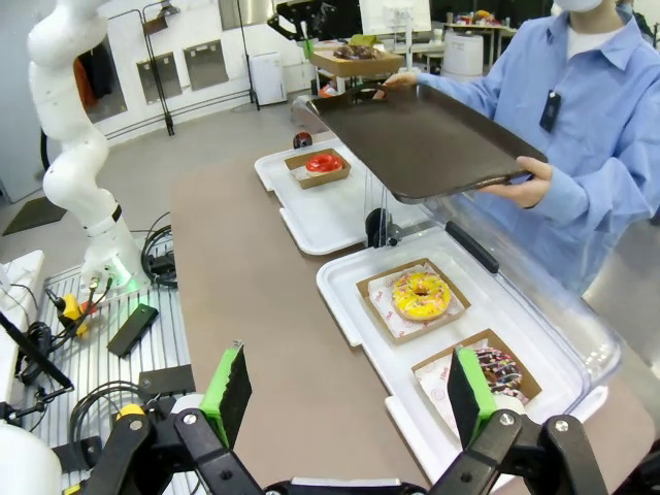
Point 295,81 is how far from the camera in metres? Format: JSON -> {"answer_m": 4.36}
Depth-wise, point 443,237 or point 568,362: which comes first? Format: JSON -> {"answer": "point 568,362"}
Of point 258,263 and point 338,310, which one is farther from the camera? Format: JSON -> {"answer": "point 258,263"}
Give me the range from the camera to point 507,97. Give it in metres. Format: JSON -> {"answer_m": 0.68}
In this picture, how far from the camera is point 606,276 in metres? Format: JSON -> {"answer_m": 1.68}
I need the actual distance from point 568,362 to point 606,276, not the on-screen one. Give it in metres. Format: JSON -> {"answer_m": 1.68}
